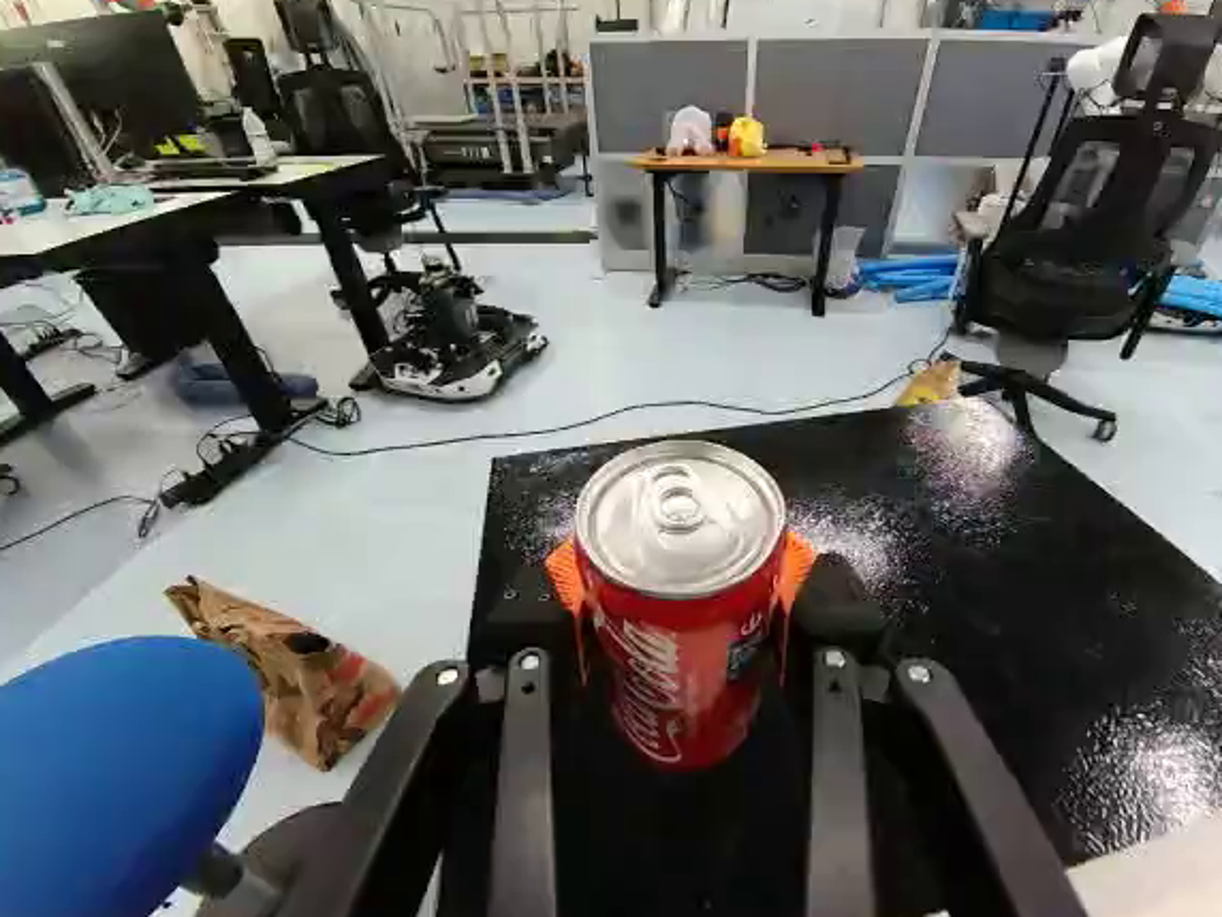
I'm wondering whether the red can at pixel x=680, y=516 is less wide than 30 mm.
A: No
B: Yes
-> A
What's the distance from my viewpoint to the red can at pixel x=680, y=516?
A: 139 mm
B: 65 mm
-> A
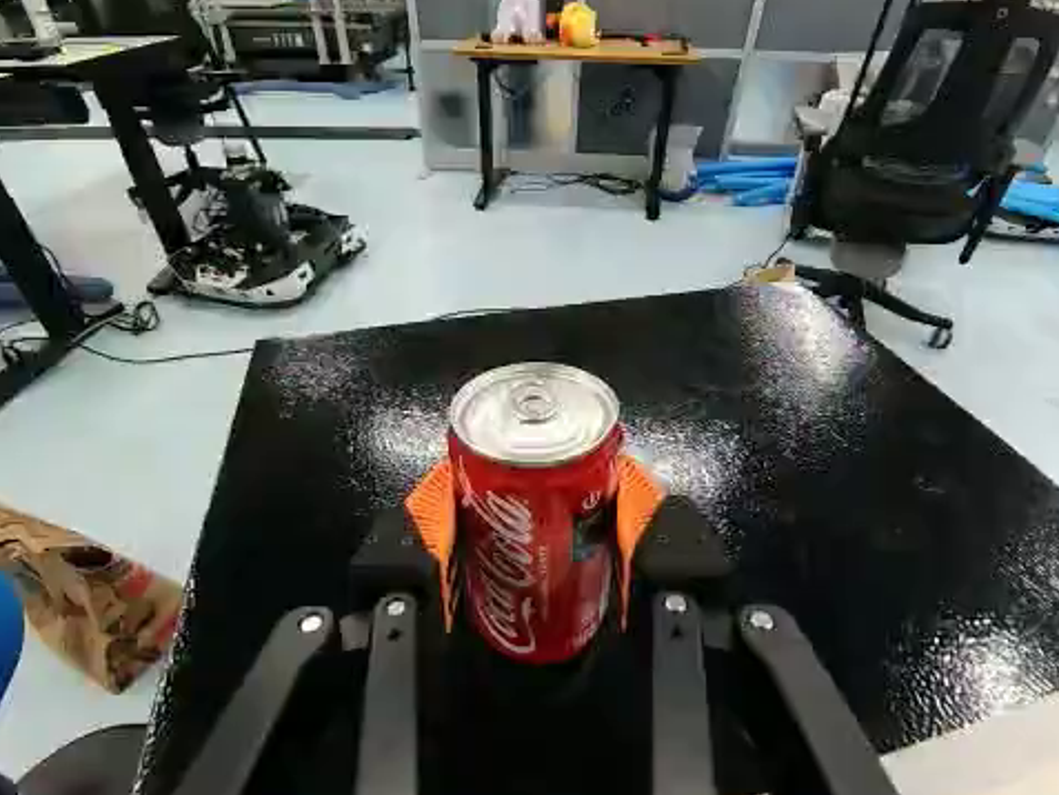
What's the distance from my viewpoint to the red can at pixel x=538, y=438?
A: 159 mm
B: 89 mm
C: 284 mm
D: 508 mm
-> A
